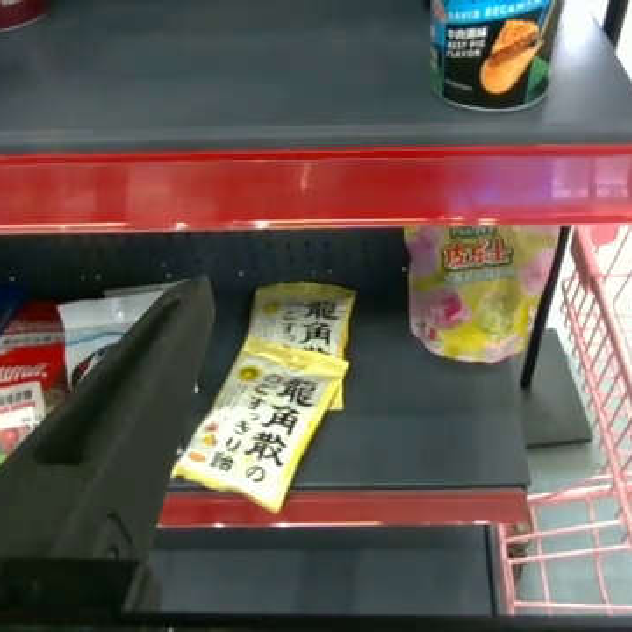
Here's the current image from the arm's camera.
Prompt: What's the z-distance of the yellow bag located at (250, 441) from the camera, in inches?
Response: Looks like 24.4 in.

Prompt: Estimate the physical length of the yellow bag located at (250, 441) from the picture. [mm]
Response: My estimate is 176 mm.

